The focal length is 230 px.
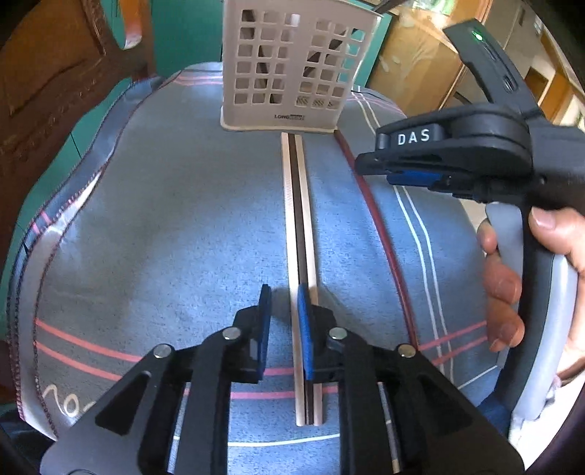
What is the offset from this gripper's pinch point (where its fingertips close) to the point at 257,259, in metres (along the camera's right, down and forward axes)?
(-0.016, -0.020, 0.010)

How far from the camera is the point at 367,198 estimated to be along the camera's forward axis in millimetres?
184

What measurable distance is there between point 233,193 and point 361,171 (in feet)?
0.346

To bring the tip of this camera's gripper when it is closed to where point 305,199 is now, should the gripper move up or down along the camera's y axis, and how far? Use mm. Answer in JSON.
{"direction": "up", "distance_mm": 63}

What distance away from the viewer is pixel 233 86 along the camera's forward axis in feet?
0.561

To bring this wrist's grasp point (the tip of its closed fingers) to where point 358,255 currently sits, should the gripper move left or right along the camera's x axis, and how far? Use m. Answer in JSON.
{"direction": "right", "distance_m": 0.054}

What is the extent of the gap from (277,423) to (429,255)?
169 millimetres

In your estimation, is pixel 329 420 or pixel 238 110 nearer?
pixel 329 420

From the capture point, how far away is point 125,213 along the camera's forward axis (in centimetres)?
13.3

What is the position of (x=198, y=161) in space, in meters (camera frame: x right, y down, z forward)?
(-0.073, -0.064, 0.175)

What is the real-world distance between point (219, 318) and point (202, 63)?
362mm

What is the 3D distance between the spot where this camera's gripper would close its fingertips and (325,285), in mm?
28

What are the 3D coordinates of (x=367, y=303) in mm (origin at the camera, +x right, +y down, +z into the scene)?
(55, 44, 135)

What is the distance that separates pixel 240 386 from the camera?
0.322 feet

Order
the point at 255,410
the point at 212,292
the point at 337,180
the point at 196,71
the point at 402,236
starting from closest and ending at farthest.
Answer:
the point at 255,410 < the point at 212,292 < the point at 402,236 < the point at 337,180 < the point at 196,71

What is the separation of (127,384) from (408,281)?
0.174m

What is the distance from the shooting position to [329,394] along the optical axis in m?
0.102

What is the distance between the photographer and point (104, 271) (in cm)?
10.8

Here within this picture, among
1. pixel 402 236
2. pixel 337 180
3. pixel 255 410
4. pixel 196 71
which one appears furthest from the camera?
pixel 196 71

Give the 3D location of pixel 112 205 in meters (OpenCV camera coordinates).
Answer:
(-0.129, -0.023, 0.132)

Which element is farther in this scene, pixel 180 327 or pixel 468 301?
pixel 468 301

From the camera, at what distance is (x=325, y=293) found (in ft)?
0.445

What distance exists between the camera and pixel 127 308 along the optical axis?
103 mm

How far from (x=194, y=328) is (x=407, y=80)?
45.59 inches

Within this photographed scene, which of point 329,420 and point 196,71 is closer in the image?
point 329,420

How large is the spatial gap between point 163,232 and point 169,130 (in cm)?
12.1

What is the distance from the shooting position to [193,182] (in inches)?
6.40
